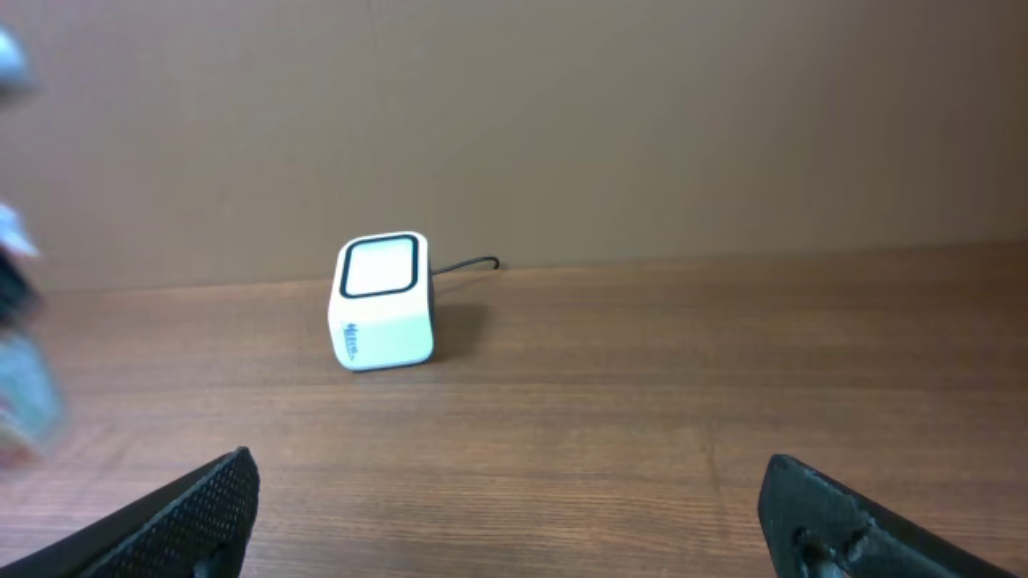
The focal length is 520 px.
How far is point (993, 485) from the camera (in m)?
0.291
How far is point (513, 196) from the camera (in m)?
0.602
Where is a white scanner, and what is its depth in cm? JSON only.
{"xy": [379, 302], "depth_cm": 45.4}
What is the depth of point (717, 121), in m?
0.535
